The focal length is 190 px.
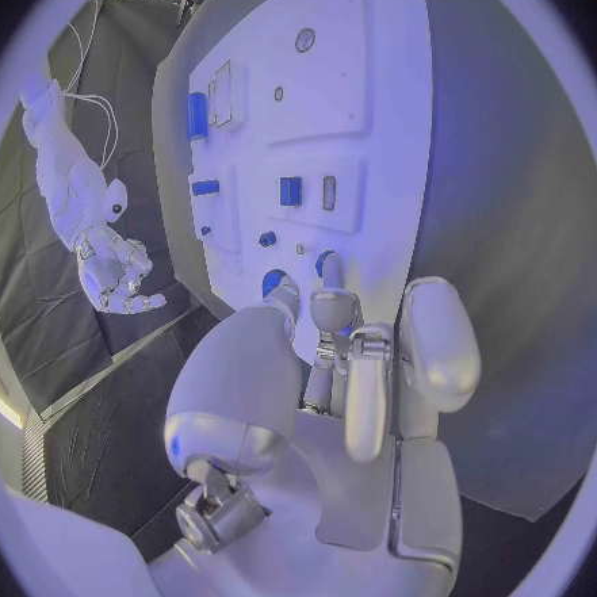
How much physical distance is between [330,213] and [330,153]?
0.143 ft

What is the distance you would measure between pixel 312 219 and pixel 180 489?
76.2cm

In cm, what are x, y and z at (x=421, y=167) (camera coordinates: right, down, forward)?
(9.2, -8.0, 10.7)

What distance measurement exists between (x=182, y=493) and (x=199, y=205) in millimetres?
713

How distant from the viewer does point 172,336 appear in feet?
3.203

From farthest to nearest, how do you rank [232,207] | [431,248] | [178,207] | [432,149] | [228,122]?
[178,207]
[232,207]
[228,122]
[431,248]
[432,149]

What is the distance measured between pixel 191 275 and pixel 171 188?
0.213 m

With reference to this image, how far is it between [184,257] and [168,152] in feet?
0.820

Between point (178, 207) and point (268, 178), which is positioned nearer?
point (268, 178)

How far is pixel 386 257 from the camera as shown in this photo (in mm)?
150

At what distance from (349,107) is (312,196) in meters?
0.073

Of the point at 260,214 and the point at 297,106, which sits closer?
the point at 297,106

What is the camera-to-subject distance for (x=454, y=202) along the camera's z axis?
0.344 ft

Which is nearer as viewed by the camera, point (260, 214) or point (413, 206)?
point (413, 206)

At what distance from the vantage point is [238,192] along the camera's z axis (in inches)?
9.15

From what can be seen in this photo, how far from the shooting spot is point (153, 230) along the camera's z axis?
0.882 metres

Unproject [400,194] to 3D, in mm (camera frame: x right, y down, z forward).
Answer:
(80, -67, 125)

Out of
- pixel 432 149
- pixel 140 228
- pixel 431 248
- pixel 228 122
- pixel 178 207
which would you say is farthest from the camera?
pixel 140 228

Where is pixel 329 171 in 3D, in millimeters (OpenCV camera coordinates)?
(27, -89, 145)

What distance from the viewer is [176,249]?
51.3 cm

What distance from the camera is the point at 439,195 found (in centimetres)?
11.1

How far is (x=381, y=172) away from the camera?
0.127 m

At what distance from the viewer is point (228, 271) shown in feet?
1.030
